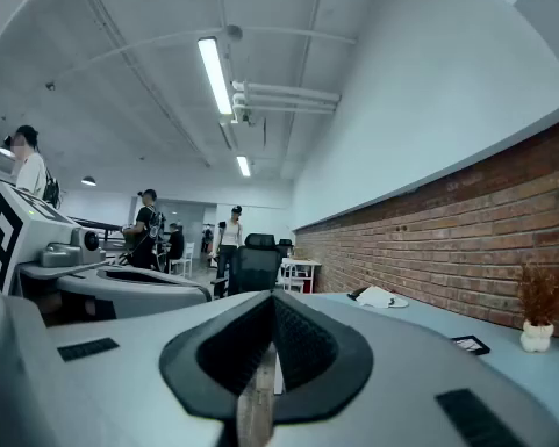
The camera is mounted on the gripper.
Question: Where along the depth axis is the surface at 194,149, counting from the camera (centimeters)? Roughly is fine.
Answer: 411 centimeters.

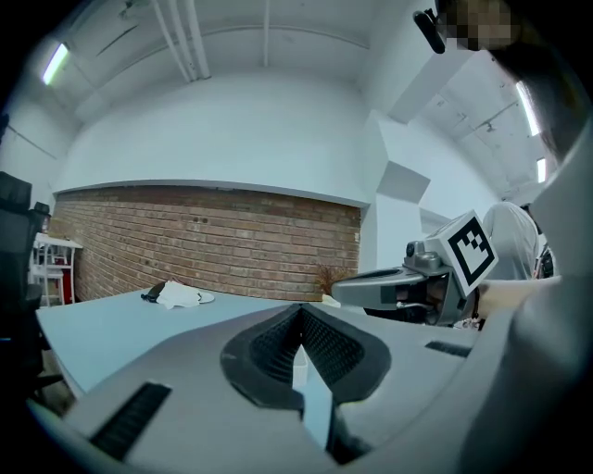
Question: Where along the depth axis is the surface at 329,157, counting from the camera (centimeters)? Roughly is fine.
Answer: 86 centimeters.

